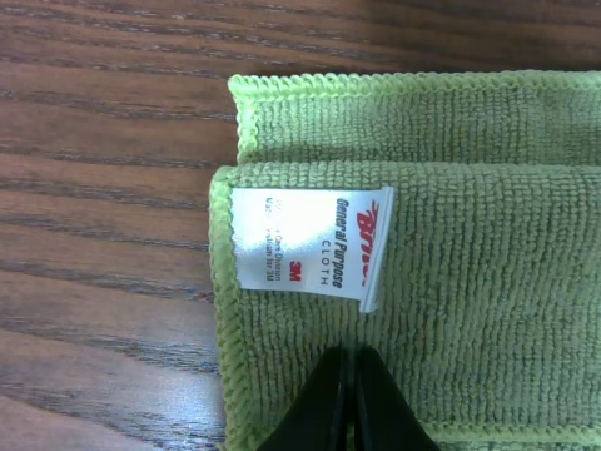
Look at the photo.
[request] Set the gripper width for the tag: how wide is it?
A) 2.2 cm B) 4.8 cm C) 10.5 cm
[reply] A
[request] What would a ruler say the tag is, lengthwise?
A) 6.4 cm B) 3.2 cm
[reply] B
[request] Estimate, in the real 3D scene, the distance from the green cloth at x=554, y=330 to the tag at x=309, y=232.
A) 5.8 cm B) 3.1 cm C) 1.7 cm
[reply] A
